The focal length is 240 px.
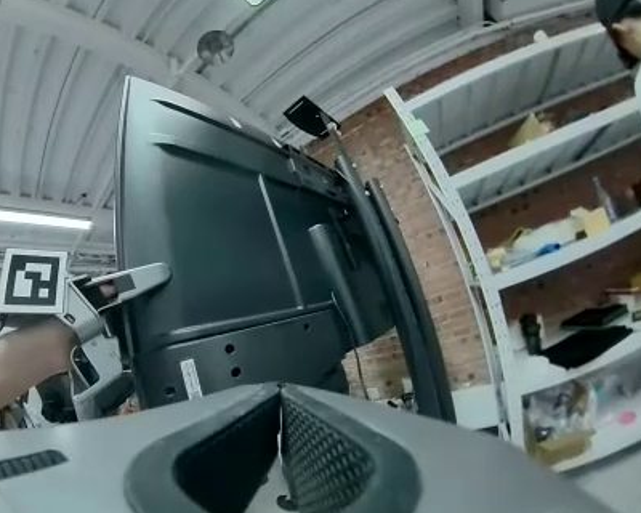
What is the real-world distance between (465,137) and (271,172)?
4.904 feet

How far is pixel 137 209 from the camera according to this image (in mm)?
249

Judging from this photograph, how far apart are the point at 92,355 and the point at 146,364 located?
0.059 meters

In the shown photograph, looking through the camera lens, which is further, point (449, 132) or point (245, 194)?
point (449, 132)

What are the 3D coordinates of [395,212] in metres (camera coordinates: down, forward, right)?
(-0.304, 1.672, 0.517)

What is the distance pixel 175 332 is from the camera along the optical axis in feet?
0.782

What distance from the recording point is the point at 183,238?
0.953 feet

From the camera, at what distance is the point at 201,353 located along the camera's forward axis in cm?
24.8

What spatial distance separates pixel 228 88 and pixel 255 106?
31.0 cm

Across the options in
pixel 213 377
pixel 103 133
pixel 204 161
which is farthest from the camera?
pixel 103 133

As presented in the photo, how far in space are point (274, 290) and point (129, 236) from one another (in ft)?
0.745

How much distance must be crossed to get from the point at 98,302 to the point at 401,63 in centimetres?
220.6

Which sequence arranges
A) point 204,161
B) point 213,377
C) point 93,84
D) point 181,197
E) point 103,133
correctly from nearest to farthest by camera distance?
point 213,377
point 181,197
point 204,161
point 93,84
point 103,133

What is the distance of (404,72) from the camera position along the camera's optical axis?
1.603m

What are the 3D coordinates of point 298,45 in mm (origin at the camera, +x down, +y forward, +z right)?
(-1542, 1469, -100)

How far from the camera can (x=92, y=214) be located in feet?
6.679

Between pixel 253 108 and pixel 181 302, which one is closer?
pixel 181 302

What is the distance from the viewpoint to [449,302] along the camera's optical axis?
4.802 feet

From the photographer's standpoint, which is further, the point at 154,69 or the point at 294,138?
the point at 294,138

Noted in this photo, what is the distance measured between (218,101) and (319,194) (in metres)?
1.559

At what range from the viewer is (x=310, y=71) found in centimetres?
171.9

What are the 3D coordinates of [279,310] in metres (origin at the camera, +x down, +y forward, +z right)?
(0.084, 0.367, -0.063)

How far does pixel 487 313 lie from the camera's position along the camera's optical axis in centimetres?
130.2
